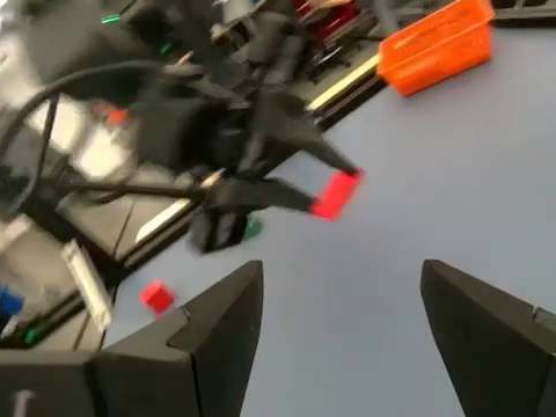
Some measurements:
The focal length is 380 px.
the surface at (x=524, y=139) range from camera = 12.9 inches
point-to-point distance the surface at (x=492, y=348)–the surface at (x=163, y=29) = 12.3 inches
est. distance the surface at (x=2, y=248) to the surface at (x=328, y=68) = 148.8 inches
